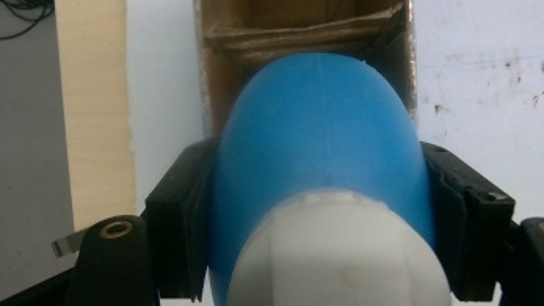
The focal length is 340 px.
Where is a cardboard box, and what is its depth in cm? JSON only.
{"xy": [284, 2], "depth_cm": 32.8}
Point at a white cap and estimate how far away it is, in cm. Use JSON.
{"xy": [337, 267], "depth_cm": 5.2}
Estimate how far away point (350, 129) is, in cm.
7.8
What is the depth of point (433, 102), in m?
0.32
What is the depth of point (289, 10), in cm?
32.8
